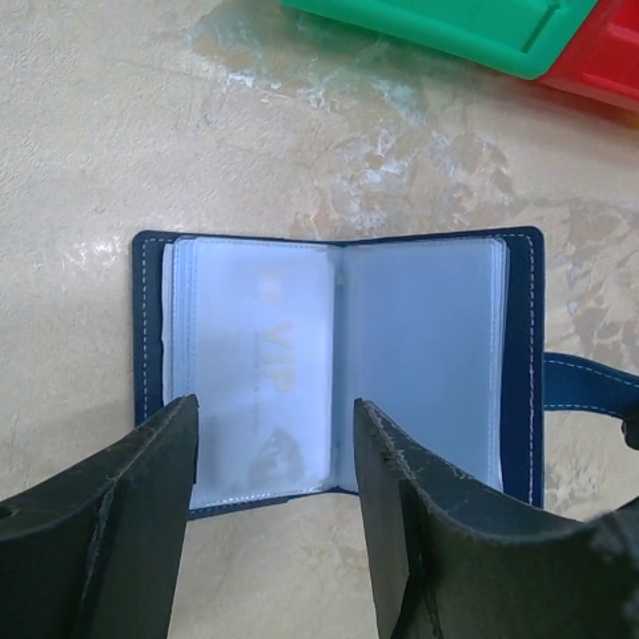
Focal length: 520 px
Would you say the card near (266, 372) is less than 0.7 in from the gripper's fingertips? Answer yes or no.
no
